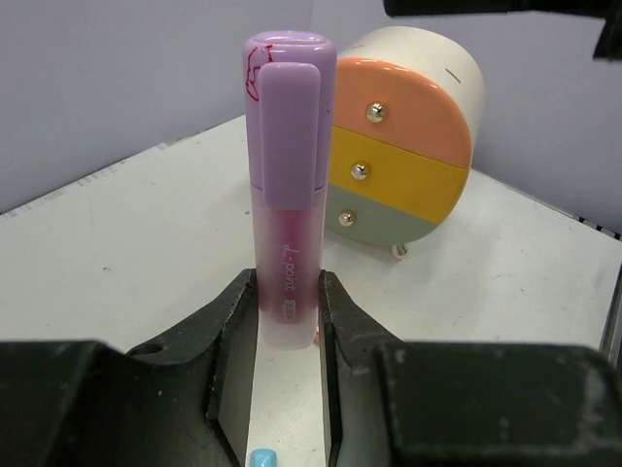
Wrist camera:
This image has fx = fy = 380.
Prompt: How much is the width of the purple highlighter (centimeters)? A rough figure will do.
Response: Something like 2 centimeters.

Prompt: Estimate the distance between the camera and the purple highlighter. (in centimeters) A rough figure will do.
Response: I'd say 9 centimeters.

